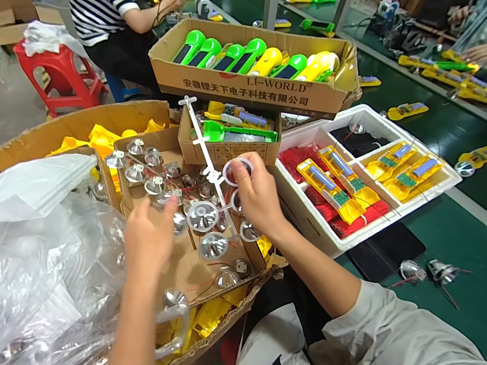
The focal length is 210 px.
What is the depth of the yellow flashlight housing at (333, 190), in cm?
46.6
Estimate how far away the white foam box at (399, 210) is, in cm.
54.2
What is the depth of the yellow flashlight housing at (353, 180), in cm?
48.7
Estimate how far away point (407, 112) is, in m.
0.738
